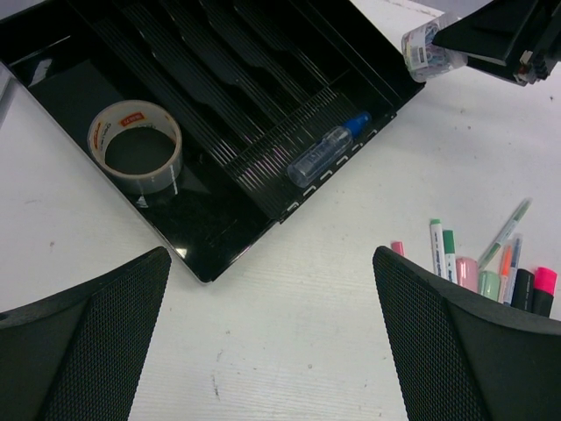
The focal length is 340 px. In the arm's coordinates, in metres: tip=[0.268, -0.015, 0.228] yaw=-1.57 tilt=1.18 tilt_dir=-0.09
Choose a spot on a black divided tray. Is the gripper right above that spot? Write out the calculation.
Black divided tray: pixel (256, 76)
Where the gripper would land: (227, 303)
Gap right in the image: about 0.017 m
Gap up in the image: about 0.269 m
Image right, in the arm's axes = (cos(yaw), sin(yaw)) = (cos(-1.57), sin(-1.57)) = (0.001, -1.000)
Image up, in the arm's axes = (-sin(yaw), cos(yaw)) = (1.000, 0.001)
Move = gap right * image right + gap up * image up = 0.017 * (0.001, -1.000) + 0.269 * (1.000, 0.001) = (0.269, -0.017) m
Goal = tip + move = (0.268, -0.015) + (0.269, -0.017) = (0.537, -0.032) m
Distance to move = sqrt(0.269^2 + (-0.017)^2) = 0.270 m
Lined up (within 0.02 m)? 0.270 >= 0.02, so no
